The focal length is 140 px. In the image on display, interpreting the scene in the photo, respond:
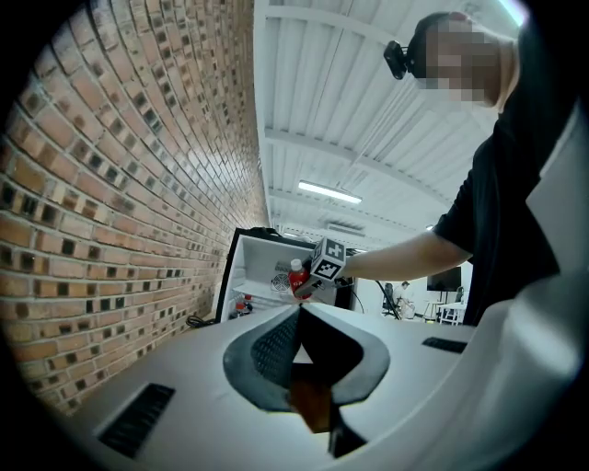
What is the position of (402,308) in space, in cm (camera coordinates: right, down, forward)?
(341.8, 251.0, 348.2)

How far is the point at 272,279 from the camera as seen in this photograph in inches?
25.97

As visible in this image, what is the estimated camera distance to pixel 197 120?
51.3 centimetres

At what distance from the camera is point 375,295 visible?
24.00 inches

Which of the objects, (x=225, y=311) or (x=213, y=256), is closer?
(x=225, y=311)

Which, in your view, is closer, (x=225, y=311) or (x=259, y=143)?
(x=225, y=311)

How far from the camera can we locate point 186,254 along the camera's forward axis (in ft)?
2.447

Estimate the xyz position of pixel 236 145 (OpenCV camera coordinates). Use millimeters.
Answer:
(-528, -756, 1054)

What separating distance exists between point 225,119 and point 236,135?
0.778 ft

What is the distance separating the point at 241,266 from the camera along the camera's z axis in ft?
1.764

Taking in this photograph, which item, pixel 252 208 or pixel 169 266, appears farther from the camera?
pixel 252 208

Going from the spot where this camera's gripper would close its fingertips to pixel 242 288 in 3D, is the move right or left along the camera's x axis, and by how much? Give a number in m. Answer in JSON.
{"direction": "left", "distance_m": 0.240}

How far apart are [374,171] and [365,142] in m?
0.586

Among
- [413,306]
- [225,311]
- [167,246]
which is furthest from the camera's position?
[413,306]

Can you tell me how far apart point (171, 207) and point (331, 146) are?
211.7 centimetres

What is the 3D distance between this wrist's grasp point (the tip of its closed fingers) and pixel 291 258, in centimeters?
58.4

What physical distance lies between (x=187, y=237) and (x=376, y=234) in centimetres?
558.5

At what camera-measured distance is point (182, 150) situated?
0.507 metres

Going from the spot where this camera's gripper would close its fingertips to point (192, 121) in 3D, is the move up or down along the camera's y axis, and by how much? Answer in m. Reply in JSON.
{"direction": "up", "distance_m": 0.604}

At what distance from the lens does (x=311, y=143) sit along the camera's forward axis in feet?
6.065

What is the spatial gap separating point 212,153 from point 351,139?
1.858 metres

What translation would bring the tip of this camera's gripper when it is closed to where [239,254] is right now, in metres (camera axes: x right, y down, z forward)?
(-0.223, 0.034, 0.386)

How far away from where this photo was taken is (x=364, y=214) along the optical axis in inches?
147.91

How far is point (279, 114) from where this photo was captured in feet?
5.096

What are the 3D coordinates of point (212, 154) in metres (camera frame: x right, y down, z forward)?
(-0.558, -0.510, 0.760)

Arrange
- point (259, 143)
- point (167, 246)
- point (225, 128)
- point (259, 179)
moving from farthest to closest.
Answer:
point (259, 179)
point (259, 143)
point (225, 128)
point (167, 246)

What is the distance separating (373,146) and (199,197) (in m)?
2.268
